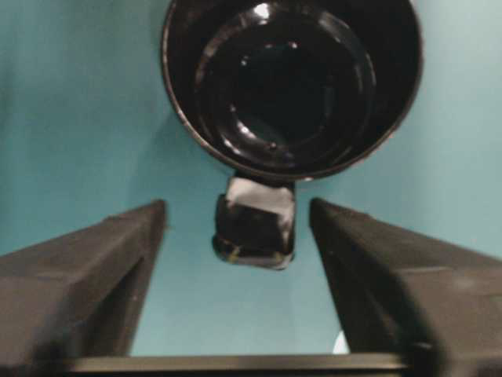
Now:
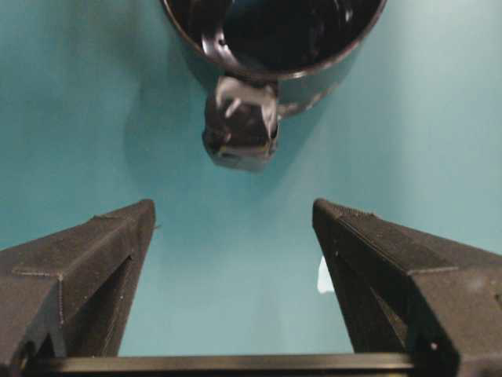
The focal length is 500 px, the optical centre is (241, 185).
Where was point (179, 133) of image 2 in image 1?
[184, 201]
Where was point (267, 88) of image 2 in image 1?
[284, 190]
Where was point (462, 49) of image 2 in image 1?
[490, 114]
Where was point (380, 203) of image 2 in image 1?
hidden
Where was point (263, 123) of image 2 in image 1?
[279, 234]
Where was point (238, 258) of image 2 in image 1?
[245, 337]
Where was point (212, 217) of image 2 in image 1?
[218, 292]
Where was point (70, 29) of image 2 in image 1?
[68, 85]
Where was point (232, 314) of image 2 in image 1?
out of view
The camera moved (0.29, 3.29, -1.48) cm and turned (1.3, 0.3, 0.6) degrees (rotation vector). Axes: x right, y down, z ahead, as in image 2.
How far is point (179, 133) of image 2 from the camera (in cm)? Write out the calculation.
Same point in image 1: (184, 201)
Lens distortion: small
Corrected for the turn = (184, 201) rotated by (-1.3, -0.3, -0.6) degrees = (182, 213)
Parallax in y = 213 - 133 = 80 px
Pixels from centre = 213 - 185 = 28 px
Depth = (focal length × move down - pixels from centre × move ahead) / parallax = (500 × 3.29 - 28 × (-1.48)) / 80 = (1645 - (-41.44)) / 80 = 1686.44 / 80 = 21.1 cm
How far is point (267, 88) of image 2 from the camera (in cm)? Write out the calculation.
Same point in image 1: (284, 190)
Lens distortion: small
Corrected for the turn = (284, 190) rotated by (-1.3, -0.3, -0.6) degrees = (281, 201)
Parallax in y = 201 - 88 = 113 px
Pixels from centre = 201 - 185 = 16 px
Depth = (focal length × move down - pixels from centre × move ahead) / parallax = (500 × 3.29 - 16 × (-1.48)) / 113 = (1645 - (-23.68)) / 113 = 1668.68 / 113 = 14.8 cm
